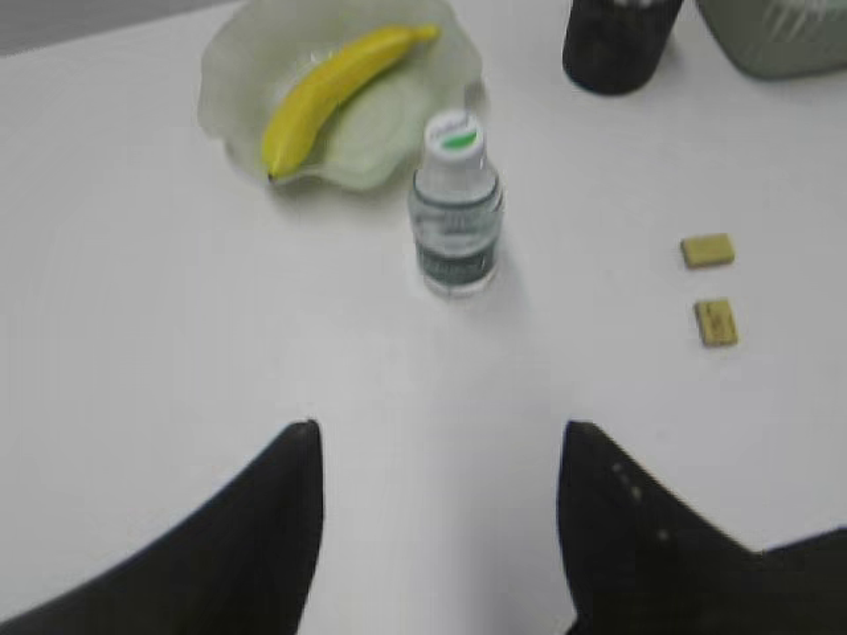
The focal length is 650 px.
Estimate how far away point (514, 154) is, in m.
0.520
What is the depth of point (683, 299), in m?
0.466
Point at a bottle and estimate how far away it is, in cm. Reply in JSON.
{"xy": [457, 192], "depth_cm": 35.0}
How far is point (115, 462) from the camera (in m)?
0.446
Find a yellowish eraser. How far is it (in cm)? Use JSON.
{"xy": [716, 320], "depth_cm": 44.7}
